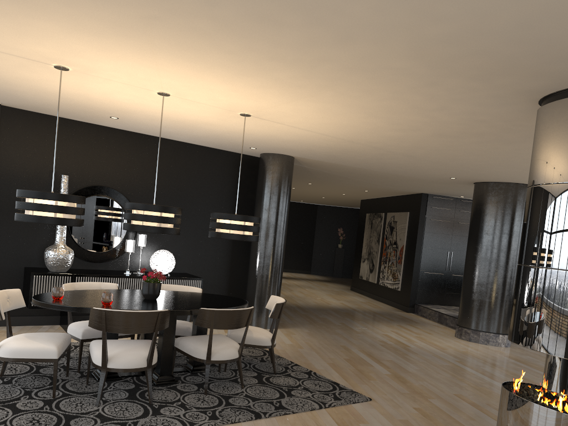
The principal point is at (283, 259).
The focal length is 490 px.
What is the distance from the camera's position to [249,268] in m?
7.83

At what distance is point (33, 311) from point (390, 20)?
226 inches

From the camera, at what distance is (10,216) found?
6135mm

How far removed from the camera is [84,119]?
20.9 ft

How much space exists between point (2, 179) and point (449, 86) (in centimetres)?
530

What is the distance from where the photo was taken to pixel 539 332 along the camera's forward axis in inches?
136

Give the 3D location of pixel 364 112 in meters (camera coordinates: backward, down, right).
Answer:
(-4.57, -1.38, 0.75)

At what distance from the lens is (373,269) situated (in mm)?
13200

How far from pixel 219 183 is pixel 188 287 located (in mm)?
2526

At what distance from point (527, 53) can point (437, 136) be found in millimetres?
2411

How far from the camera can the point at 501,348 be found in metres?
8.12

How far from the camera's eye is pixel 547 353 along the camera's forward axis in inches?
134

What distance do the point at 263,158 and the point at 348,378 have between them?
3754 mm

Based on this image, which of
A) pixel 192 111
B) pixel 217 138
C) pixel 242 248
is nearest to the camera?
pixel 192 111

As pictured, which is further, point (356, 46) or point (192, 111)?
point (192, 111)

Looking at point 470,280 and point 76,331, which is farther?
point 470,280

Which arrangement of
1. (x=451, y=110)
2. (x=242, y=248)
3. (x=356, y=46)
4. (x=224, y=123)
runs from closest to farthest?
(x=356, y=46), (x=451, y=110), (x=224, y=123), (x=242, y=248)

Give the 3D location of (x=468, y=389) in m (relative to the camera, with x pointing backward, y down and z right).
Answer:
(-5.52, 1.46, 2.08)

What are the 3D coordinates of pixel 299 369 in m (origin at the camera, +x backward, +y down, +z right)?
(-5.58, 1.24, 0.18)

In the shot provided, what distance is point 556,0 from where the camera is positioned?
2.25 metres

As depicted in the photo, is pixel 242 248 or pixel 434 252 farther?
pixel 434 252

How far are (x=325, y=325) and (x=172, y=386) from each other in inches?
172

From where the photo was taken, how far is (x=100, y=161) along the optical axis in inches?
263
